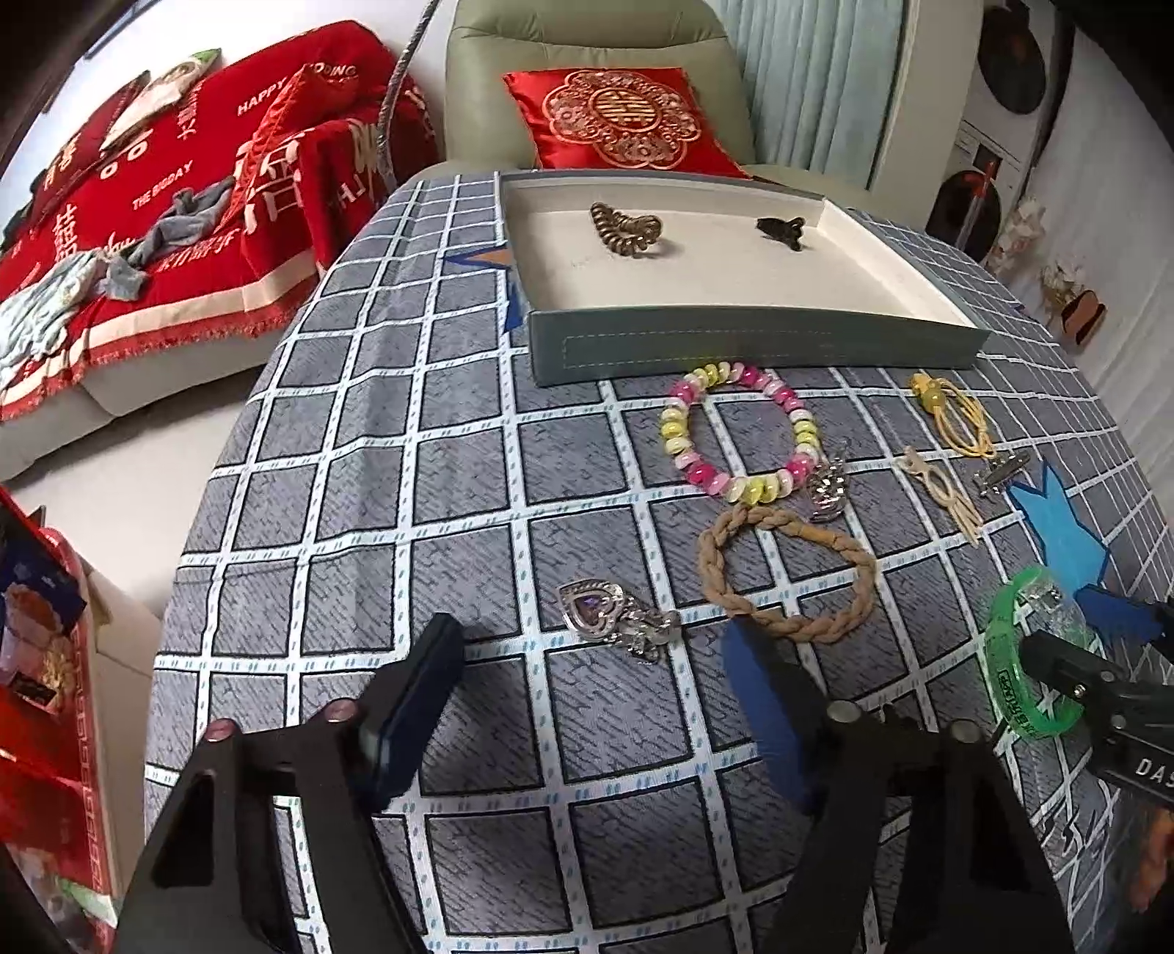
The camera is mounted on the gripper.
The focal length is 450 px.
- Would it be correct to say the bronze clip located at (627, 230) sits farther from the lens than the silver heart pendant?
= yes
- Is it correct to say that the silver heart pendant sits nearer to the camera than the bronze clip located at (627, 230)?
= yes
- If the screen darkens row by row starting at the top, which of the silver heart pendant or the dark clip located at (781, 232) goes dark first?
= the dark clip
